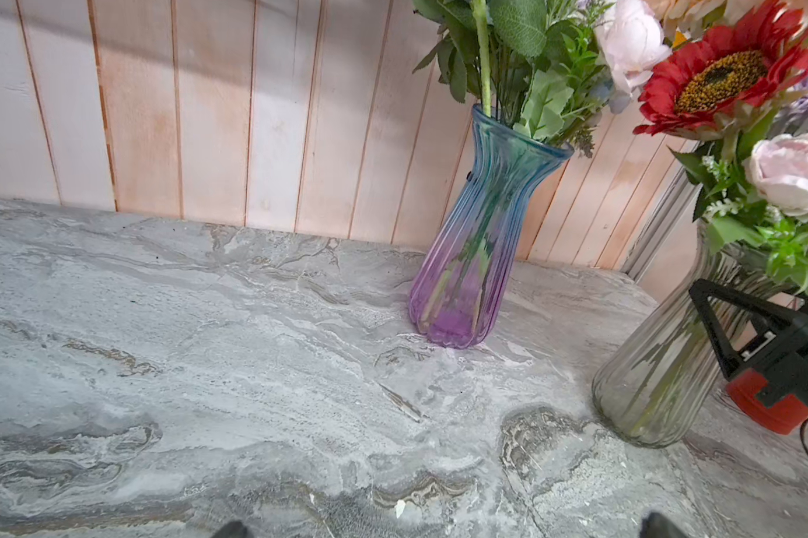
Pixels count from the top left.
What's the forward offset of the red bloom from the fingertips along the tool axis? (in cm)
About 20.9 cm.
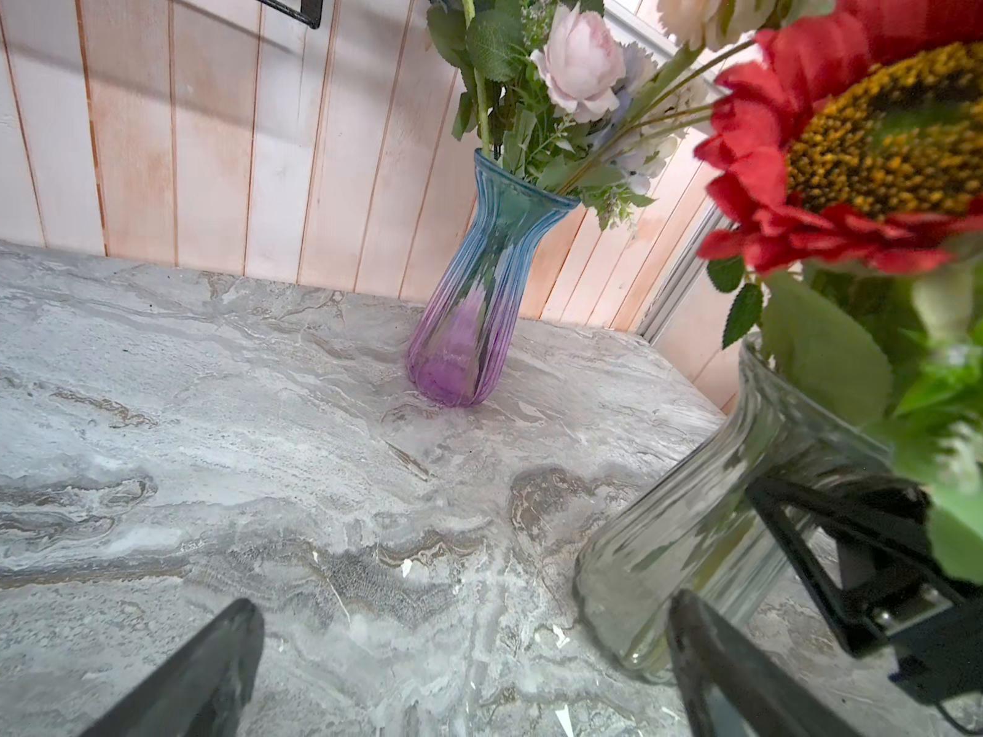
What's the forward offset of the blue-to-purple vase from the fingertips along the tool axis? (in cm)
About 31.5 cm.
